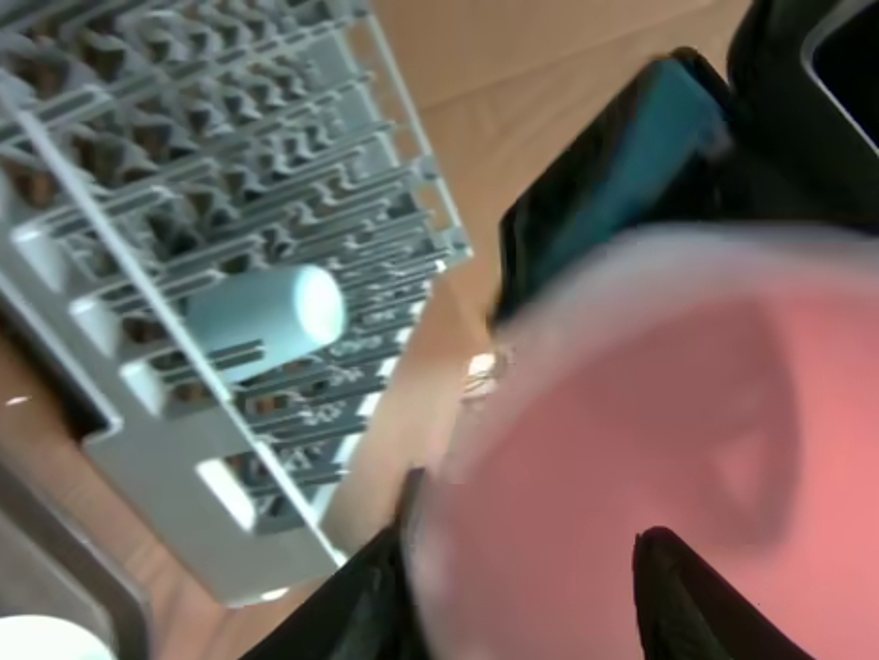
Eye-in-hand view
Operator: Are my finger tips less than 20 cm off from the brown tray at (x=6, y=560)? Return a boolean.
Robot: false
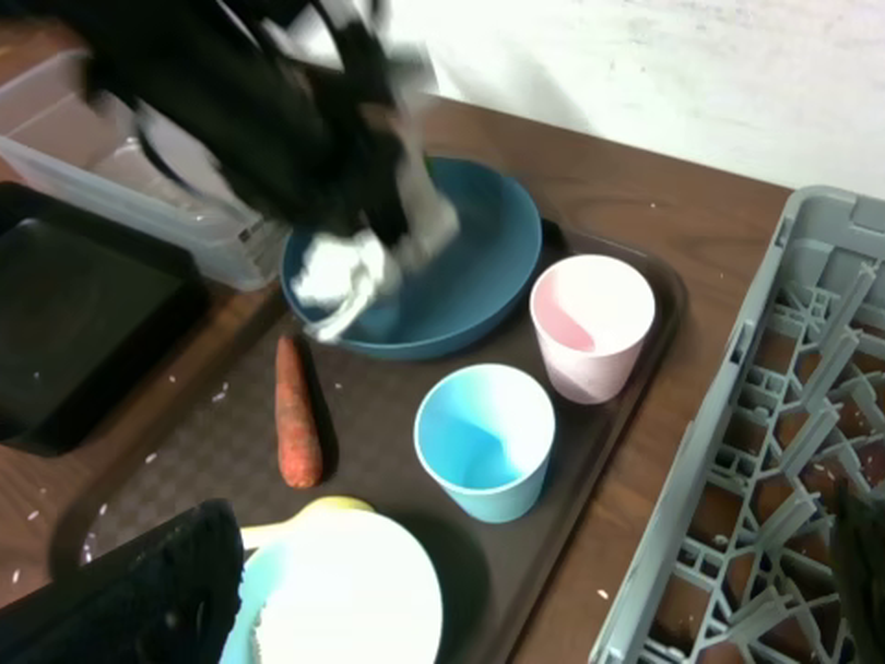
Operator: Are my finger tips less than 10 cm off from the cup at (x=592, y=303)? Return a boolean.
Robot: false
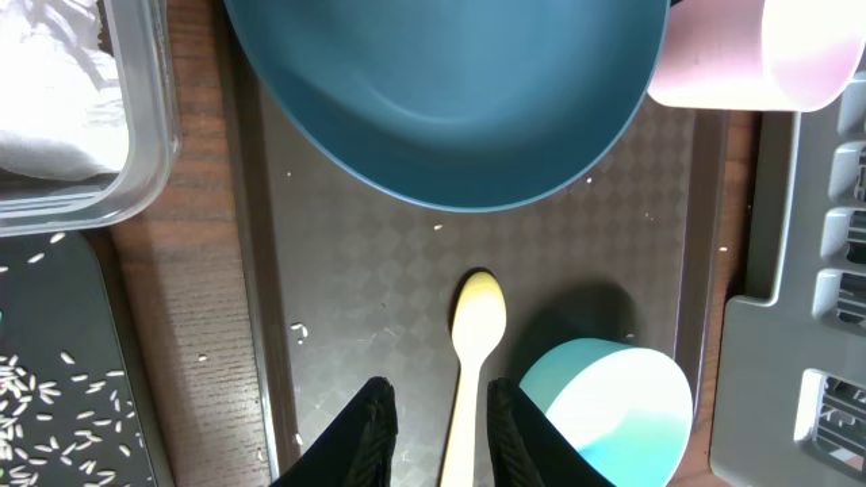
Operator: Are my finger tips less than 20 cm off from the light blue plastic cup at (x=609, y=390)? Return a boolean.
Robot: false
